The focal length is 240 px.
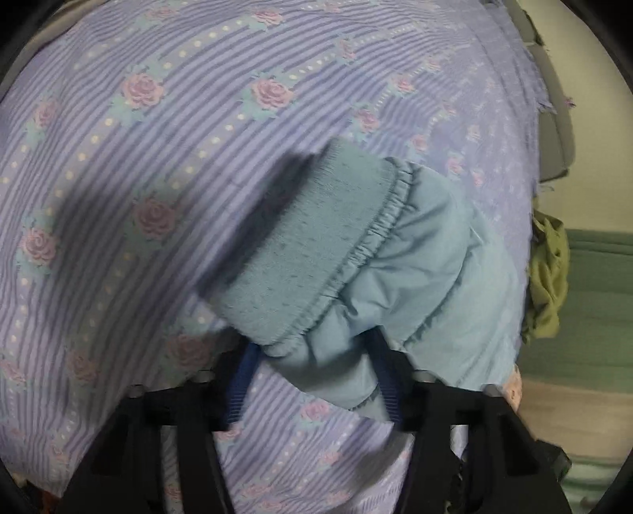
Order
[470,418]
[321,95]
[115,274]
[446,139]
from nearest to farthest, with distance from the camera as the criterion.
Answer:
[470,418] < [115,274] < [321,95] < [446,139]

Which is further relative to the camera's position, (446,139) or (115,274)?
(446,139)

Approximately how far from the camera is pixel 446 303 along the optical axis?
114 millimetres

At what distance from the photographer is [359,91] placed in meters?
0.135

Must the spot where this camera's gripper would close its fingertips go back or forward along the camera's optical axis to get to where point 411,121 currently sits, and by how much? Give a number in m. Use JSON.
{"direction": "forward", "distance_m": 0.035}

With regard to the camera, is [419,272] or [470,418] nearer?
[470,418]

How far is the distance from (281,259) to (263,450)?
5.52 inches

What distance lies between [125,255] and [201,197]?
0.046m

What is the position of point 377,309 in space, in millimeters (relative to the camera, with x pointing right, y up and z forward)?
(28, -18, 103)

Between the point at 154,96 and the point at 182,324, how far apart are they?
0.116 meters

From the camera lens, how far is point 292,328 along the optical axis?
0.323 feet

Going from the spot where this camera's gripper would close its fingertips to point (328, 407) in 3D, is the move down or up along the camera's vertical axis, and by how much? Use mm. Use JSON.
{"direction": "down", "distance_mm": 68}

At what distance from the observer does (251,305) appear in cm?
9.4

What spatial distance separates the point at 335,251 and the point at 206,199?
0.211 feet

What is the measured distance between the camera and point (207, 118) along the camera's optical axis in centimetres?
9.4

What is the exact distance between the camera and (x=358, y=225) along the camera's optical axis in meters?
0.095

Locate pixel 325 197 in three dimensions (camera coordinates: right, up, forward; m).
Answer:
(0.005, 0.028, 0.093)

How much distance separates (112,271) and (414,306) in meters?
0.144

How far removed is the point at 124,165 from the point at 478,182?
0.346m

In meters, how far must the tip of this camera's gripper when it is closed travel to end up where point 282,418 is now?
0.070

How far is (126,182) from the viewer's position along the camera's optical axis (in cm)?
8.2

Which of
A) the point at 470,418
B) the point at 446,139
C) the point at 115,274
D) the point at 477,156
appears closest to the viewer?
the point at 470,418

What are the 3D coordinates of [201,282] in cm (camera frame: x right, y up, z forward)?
(-5.3, -0.7, 10.7)

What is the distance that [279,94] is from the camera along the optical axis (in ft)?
0.356

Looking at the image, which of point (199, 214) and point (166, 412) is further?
point (199, 214)

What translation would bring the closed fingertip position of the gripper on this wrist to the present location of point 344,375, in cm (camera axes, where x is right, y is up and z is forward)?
(1.5, -1.5, -2.5)

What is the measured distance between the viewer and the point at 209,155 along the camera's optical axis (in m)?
0.099
